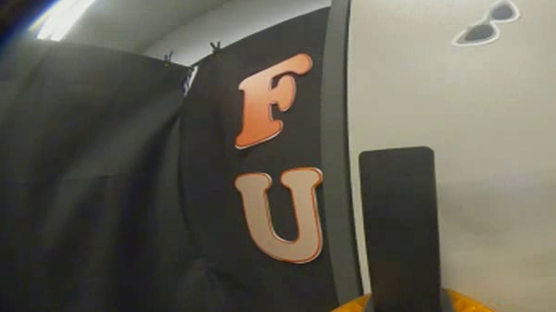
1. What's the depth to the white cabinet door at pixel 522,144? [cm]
About 10.9 centimeters from the camera.
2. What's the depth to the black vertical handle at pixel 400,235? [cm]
About 10.6 centimeters from the camera.
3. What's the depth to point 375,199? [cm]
About 11.3 centimeters from the camera.
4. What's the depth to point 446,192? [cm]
About 13.0 centimeters from the camera.
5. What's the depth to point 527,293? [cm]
About 9.4 centimeters from the camera.
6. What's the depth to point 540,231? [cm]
About 9.6 centimeters from the camera.
